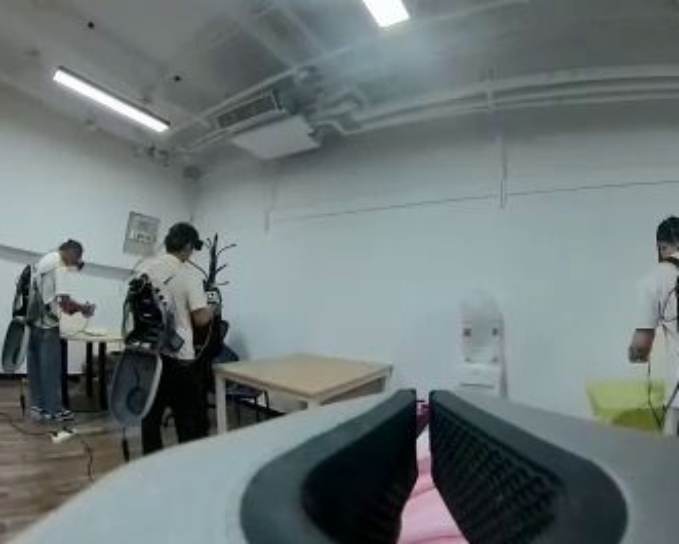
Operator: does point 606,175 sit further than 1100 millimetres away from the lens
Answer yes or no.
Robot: Yes.
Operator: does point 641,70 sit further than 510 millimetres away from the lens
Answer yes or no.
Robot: Yes.
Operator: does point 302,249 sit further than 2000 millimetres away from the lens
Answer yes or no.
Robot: Yes.
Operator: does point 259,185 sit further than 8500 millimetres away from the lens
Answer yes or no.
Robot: No.
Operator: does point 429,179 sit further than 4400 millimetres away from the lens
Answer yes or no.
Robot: No.
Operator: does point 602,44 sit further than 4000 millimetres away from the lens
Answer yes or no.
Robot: No.
